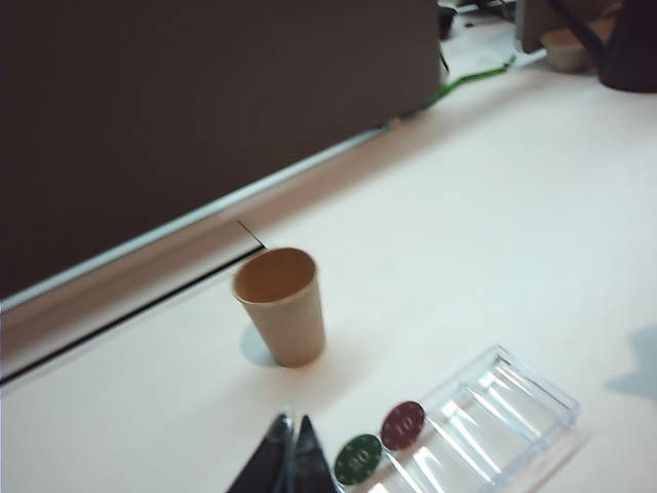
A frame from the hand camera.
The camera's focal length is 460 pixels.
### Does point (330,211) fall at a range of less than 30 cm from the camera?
No

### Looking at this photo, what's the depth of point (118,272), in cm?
60.3 cm

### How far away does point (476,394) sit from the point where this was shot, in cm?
36.7 cm

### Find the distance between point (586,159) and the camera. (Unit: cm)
60.5 cm

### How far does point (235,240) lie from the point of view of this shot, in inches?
24.0 in

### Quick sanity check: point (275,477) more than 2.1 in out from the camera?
Yes

